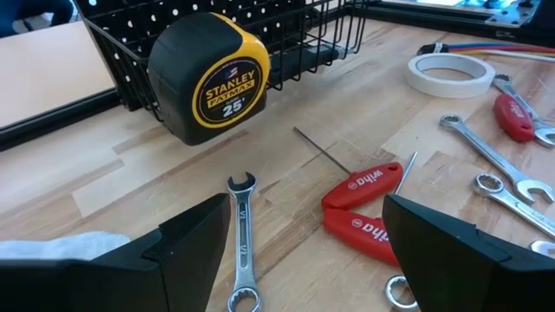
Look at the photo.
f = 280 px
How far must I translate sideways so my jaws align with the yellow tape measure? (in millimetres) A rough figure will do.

left: 56

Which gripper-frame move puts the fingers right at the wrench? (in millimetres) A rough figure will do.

left: 40, then down: 74, then forward: 83

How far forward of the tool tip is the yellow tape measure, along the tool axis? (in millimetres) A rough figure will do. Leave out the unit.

89

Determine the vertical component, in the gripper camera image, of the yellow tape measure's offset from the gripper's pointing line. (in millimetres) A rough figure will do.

up: 42

